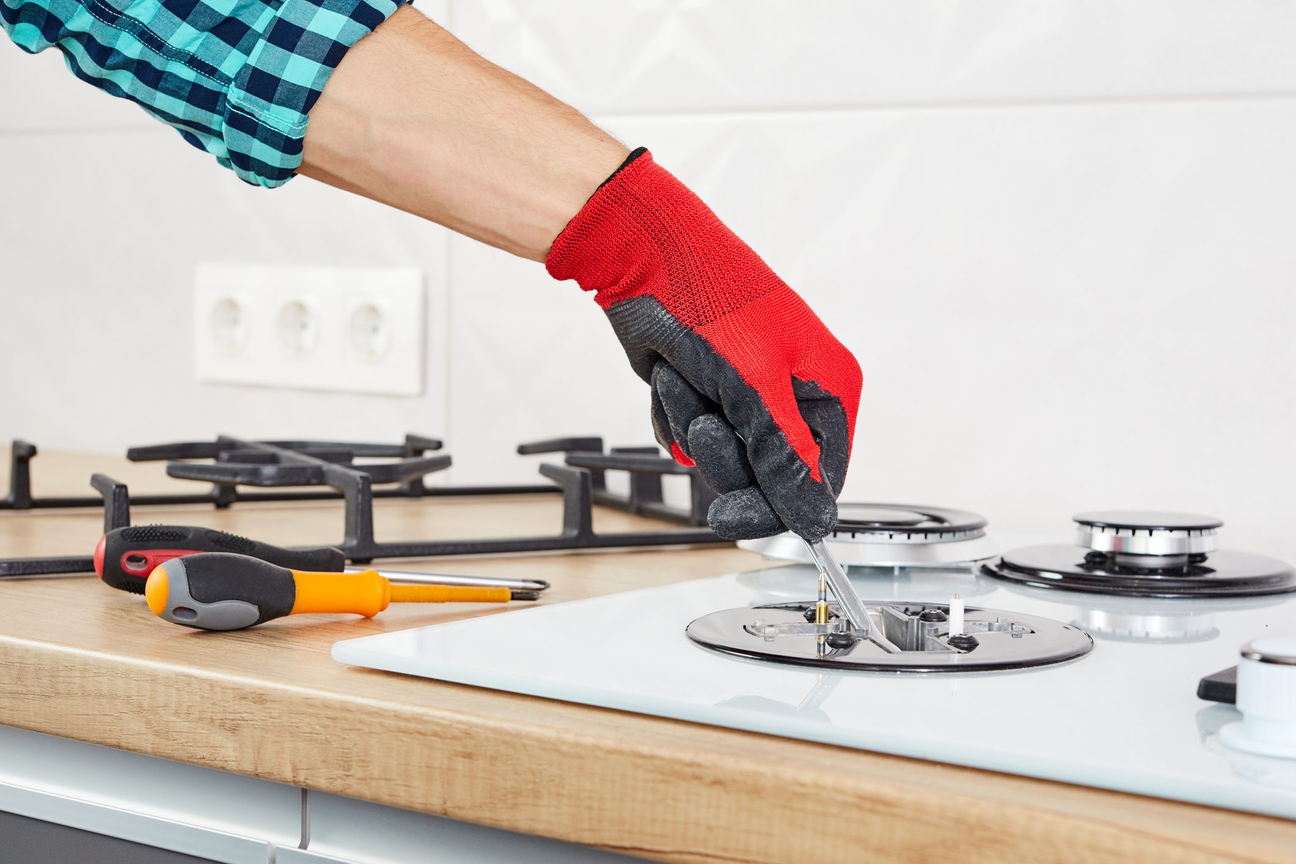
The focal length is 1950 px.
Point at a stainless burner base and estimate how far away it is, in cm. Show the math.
Position in the image: (892, 640)
Opposite edges: (690, 632), (1090, 644)
Span in pixels = √((1090 − 690)² + (644 − 632)²) = 400 px
True span ≈ 16.6 cm
Distance from the camera = focal length × true span / span in pixels = 1950 × 16.6 / 400 = 80.9 cm
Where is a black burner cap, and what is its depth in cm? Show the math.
Position in the image: (1149, 520)
Opposite edges: (1072, 517), (1222, 523)
Span in pixels = √((1222 − 1072)² + (523 − 517)²) = 150 px
True span ≈ 7.8 cm
Distance from the camera = focal length × true span / span in pixels = 1950 × 7.8 / 150 = 101.4 cm
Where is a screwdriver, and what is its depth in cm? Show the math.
Position in the image: (184, 541)
Opposite edges: (95, 548), (546, 583)
Span in pixels = √((546 − 95)² + (583 − 548)²) = 452 px
True span ≈ 21.5 cm
Distance from the camera = focal length × true span / span in pixels = 1950 × 21.5 / 452 = 92.8 cm
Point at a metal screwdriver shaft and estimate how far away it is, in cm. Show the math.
Position in the image: (840, 587)
Opposite edges: (811, 541), (867, 633)
Span in pixels = √((867 − 811)² + (633 − 541)²) = 108 px
True span ≈ 4.6 cm
Distance from the camera = focal length × true span / span in pixels = 1950 × 4.6 / 108 = 83.1 cm
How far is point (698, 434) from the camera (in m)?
0.86
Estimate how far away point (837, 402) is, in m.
0.90
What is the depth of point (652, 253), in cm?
86.9
